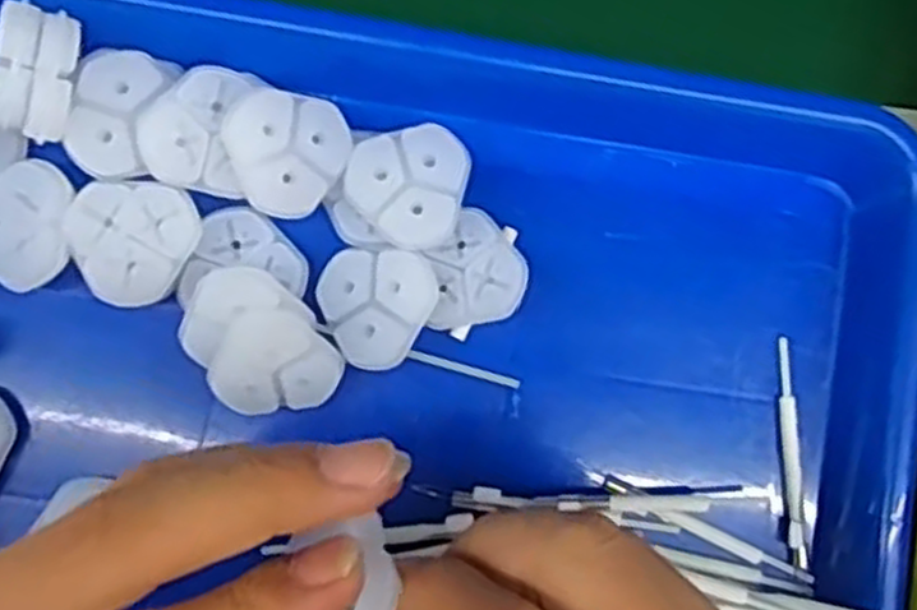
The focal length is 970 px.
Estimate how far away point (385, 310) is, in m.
0.29
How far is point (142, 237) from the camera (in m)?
0.28
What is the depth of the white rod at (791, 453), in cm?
30.5
